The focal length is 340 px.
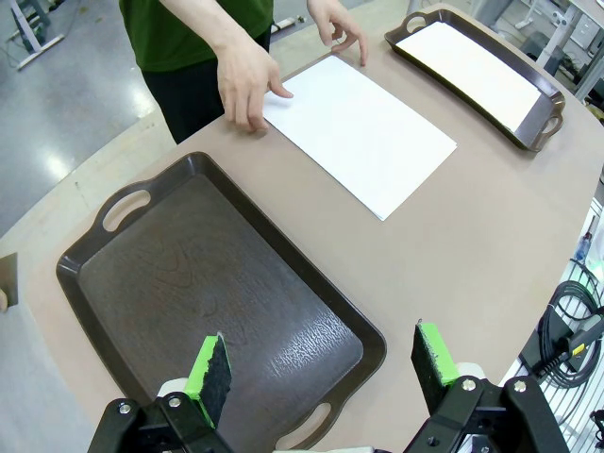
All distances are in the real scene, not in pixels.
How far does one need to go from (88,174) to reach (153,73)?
3.519 ft

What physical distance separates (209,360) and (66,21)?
3356 mm

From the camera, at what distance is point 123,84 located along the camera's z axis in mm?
1696

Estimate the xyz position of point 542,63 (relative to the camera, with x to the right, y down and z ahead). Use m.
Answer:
(1.436, -1.000, 1.496)

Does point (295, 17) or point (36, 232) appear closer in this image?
point (36, 232)

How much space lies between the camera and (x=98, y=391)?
1.189 feet

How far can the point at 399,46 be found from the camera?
59.7cm

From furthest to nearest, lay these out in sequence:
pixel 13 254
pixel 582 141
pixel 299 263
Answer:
pixel 13 254 > pixel 582 141 > pixel 299 263

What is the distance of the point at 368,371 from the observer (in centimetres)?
37.7

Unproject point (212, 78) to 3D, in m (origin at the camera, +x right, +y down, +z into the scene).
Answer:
(-0.202, -0.348, 0.709)

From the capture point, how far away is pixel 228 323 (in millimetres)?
408

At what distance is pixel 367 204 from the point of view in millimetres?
486

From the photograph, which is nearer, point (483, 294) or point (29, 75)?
point (483, 294)

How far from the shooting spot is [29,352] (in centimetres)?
107.9

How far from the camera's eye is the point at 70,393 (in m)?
1.03

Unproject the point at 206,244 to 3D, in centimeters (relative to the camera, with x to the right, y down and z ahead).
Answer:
(-12.8, 1.8, 44.7)

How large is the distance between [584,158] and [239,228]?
75.1 cm

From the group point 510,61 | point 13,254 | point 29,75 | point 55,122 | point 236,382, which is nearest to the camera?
point 236,382

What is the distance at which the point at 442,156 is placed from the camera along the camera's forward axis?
53.0cm

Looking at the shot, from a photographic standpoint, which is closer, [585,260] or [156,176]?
[156,176]

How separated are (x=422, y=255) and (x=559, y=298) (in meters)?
0.42

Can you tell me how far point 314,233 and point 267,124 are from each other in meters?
0.20

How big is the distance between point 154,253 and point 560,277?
2.096ft
